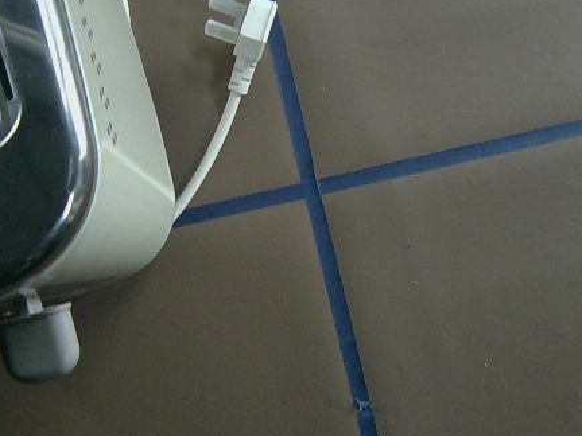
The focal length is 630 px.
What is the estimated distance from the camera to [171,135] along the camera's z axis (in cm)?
36.9

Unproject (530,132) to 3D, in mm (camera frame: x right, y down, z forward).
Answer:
(142, -51, 373)

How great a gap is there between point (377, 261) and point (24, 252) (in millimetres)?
227

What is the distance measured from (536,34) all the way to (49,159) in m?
0.305

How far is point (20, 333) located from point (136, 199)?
0.214 ft

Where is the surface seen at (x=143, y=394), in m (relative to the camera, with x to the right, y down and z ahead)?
(-0.086, 0.103, 0.363)

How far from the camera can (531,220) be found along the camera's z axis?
14.64 inches

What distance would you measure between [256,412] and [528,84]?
0.827ft

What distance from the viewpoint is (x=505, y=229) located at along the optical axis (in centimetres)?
37.1

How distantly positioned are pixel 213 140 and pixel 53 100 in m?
0.181

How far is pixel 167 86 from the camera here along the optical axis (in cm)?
37.0

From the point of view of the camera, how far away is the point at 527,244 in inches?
14.62

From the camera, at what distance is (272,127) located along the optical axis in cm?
37.0

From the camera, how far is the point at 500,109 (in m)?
0.373

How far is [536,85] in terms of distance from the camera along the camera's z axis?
1.227 ft

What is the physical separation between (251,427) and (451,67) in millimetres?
243

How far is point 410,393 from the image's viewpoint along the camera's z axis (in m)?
0.367

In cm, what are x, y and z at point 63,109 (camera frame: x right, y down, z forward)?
(-6.7, -3.2, 18.6)
